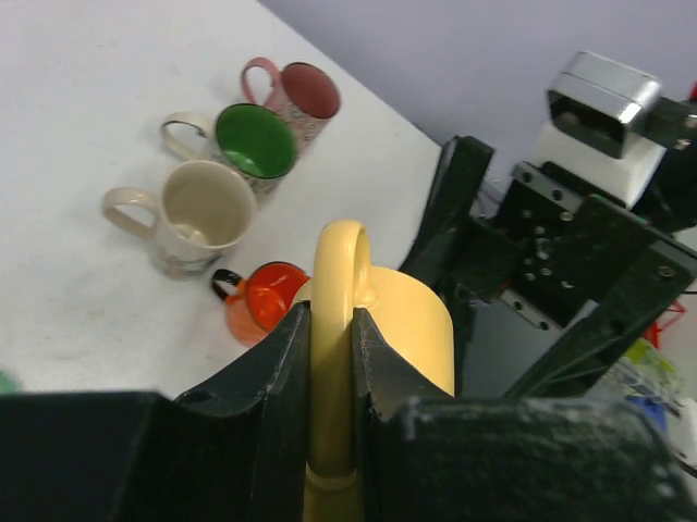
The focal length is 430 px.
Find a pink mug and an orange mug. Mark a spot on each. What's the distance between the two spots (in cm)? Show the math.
Pink mug: at (306, 100), depth ~ 55.3 cm
Orange mug: at (263, 299), depth ~ 47.4 cm
Difference across the image ~ 25.5 cm
Depth difference = 55.3 - 47.4 = 7.9 cm
Total distance = sqrt(difference across the image**2 + depth difference**2) = sqrt(25.5**2 + 7.9**2) = 26.7 cm
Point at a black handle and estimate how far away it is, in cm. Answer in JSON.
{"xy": [225, 276], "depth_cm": 45.8}
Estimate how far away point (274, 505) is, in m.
0.074
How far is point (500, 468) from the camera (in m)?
0.030
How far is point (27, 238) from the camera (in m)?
0.435
